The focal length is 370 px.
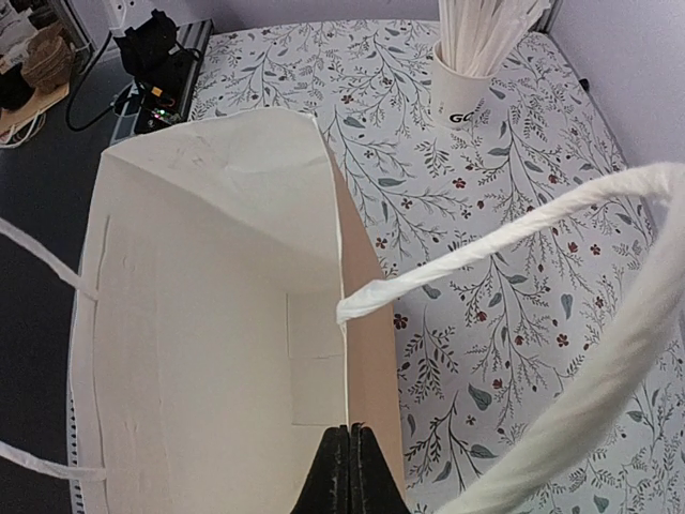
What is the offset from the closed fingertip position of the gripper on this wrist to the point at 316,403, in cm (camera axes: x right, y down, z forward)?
(-2.7, 8.7, 22.9)

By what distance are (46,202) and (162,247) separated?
0.481m

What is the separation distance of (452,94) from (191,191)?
0.373 meters

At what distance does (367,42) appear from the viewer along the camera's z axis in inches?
22.29

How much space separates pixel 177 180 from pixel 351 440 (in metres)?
0.144

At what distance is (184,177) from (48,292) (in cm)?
41.4

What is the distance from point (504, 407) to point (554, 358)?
3.37 inches

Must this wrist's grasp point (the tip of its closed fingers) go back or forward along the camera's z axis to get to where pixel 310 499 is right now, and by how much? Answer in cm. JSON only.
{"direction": "back", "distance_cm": 3.3}

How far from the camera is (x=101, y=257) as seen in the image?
139 mm

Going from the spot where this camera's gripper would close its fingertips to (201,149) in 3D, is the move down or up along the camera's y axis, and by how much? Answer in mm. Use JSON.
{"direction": "up", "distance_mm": 98}

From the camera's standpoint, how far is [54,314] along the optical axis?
380mm

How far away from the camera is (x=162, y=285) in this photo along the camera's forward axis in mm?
169

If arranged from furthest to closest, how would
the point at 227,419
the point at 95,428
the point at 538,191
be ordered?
the point at 538,191 > the point at 227,419 > the point at 95,428

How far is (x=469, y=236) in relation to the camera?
16.52 inches

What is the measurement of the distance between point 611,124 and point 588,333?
1.316ft

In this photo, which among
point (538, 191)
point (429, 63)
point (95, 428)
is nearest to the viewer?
point (95, 428)

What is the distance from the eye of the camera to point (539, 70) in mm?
552

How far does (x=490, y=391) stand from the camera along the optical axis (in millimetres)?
351

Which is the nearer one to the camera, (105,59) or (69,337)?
(69,337)

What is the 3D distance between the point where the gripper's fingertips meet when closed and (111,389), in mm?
110

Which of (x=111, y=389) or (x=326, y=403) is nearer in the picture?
(x=111, y=389)

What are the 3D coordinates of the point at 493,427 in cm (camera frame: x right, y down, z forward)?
(16.0, 18.4, 33.6)

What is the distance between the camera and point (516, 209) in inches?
17.11

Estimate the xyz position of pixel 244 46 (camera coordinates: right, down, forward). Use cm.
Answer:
(-17.9, -37.4, 56.8)

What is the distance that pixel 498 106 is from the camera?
19.95 inches

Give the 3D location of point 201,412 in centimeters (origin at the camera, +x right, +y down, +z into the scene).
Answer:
(-8.0, 8.9, 18.1)
